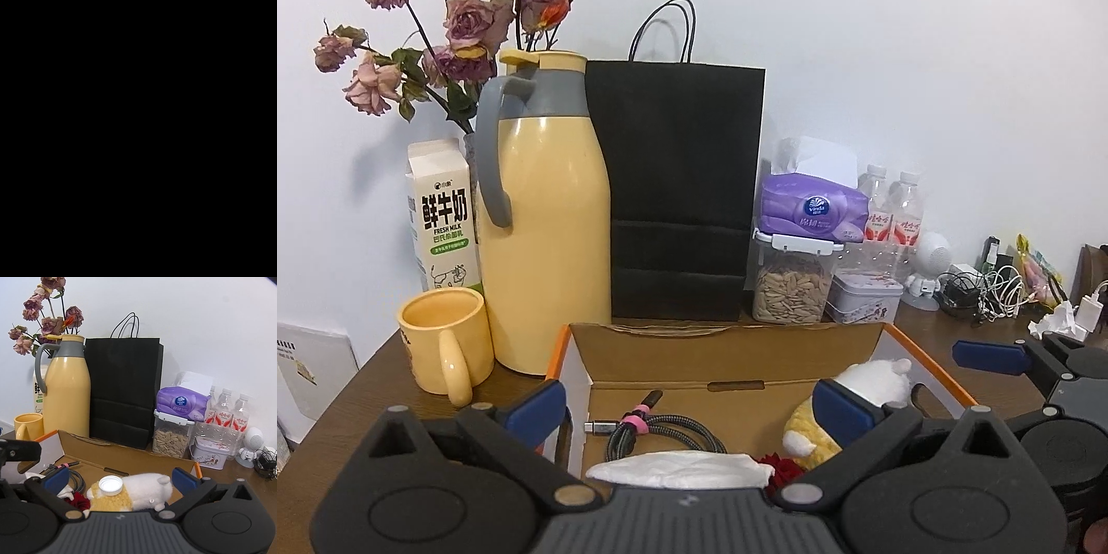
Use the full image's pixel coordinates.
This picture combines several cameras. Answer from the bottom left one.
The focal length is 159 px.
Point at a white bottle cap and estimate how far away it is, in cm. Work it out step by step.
Location: (110, 485)
Edges: (98, 485), (122, 485)
Span in the image = 122 - 98 = 24 px
Physical span: about 3.0 cm
Depth = focal length * physical span / span in the image = 159 * 3.0 / 24 = 19.9 cm
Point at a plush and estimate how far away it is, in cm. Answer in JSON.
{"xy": [142, 492], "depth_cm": 19.5}
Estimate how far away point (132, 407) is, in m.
0.456
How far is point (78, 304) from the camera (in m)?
0.507
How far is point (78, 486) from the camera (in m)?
0.284
